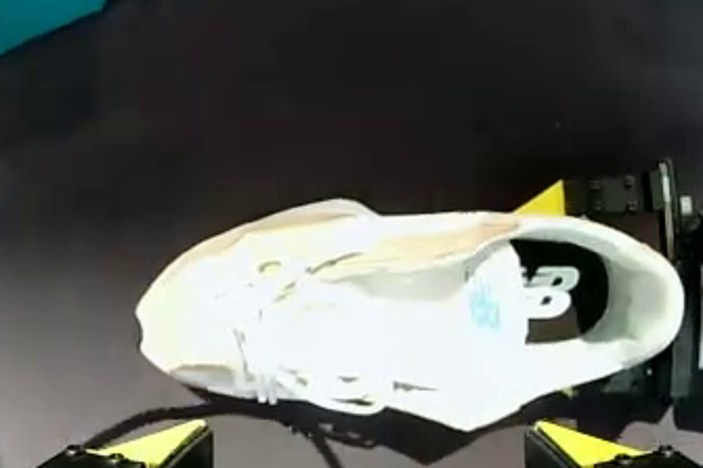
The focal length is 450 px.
> Determine whether the shoe at (x=448, y=320) is narrower than 10 centimeters.
Yep
> Of the shoe at (x=448, y=320) and the insole, which lies nearer to the camera? Answer in a sentence.
The shoe at (x=448, y=320) and the insole differ in depth, and the closer of them is the shoe.
